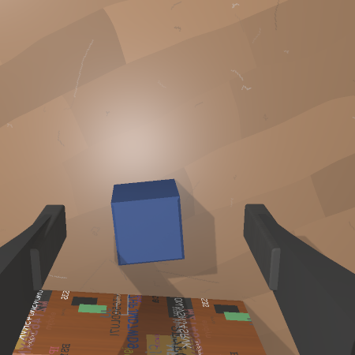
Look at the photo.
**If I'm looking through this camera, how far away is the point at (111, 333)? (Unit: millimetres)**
187 mm

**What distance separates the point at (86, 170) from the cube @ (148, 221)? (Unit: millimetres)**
43 mm

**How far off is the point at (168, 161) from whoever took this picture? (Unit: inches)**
8.0 in

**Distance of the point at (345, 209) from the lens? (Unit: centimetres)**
21.8 cm

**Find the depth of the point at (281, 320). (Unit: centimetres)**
23.2 cm

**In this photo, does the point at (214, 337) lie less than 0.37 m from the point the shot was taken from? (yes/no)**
yes

